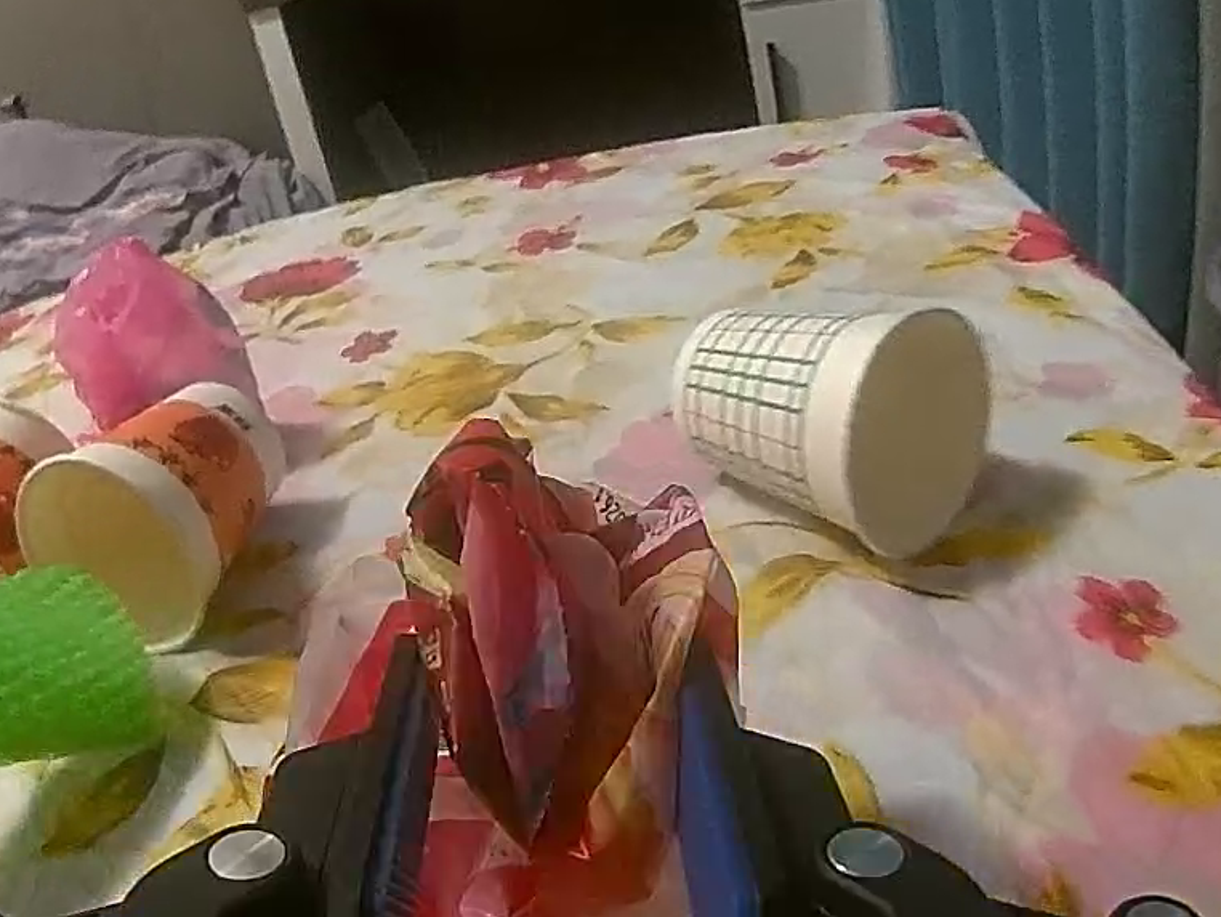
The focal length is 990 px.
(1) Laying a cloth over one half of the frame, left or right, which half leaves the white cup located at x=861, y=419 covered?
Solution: Right.
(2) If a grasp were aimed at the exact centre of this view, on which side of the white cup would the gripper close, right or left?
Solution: Left.
